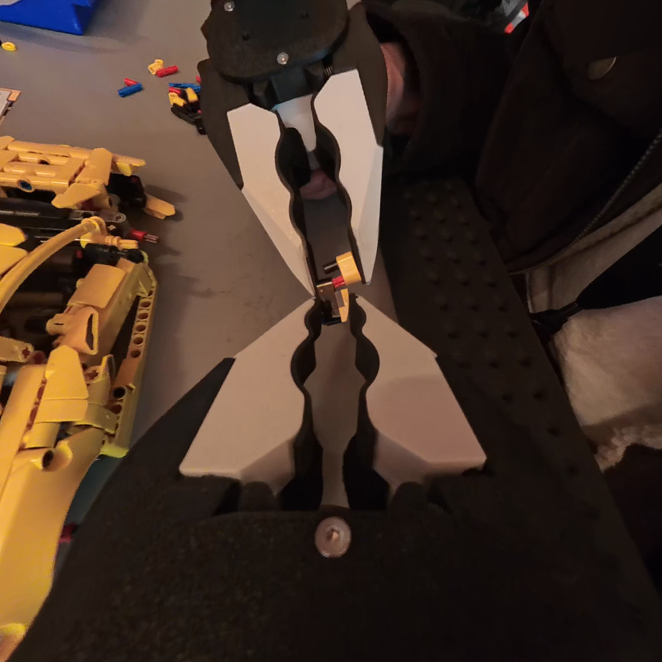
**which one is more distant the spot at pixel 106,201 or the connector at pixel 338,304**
The spot at pixel 106,201 is the farther one.

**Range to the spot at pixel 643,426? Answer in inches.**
Looks like 7.5 in.

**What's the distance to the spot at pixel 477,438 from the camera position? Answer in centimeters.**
The camera is 7.0 cm from the spot at pixel 477,438.

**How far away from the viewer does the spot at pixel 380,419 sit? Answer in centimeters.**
I'd estimate 7.5 cm.

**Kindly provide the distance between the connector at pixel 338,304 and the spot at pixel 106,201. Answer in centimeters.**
My estimate is 15.3 cm.

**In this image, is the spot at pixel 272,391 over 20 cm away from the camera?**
no

